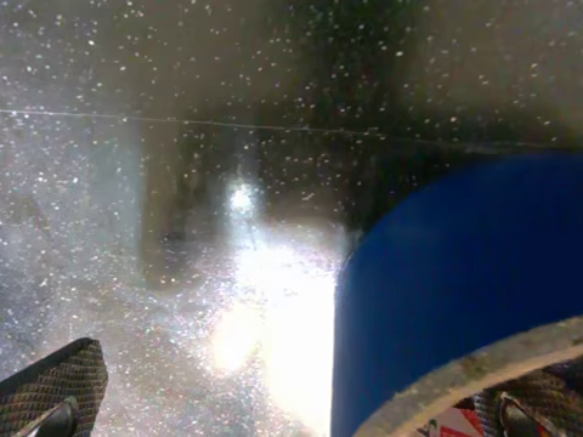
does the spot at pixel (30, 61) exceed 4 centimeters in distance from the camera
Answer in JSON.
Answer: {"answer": true}
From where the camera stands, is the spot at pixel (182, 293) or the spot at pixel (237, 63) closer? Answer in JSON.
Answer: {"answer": "spot at pixel (237, 63)"}
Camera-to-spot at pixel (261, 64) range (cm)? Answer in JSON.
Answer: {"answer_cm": 8.6}
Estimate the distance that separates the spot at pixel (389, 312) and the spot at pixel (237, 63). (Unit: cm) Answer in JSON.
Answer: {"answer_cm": 6.0}
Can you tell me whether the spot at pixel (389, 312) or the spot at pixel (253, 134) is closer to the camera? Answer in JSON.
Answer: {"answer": "spot at pixel (389, 312)"}
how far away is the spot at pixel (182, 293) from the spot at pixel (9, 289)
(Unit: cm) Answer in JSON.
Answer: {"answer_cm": 5.9}
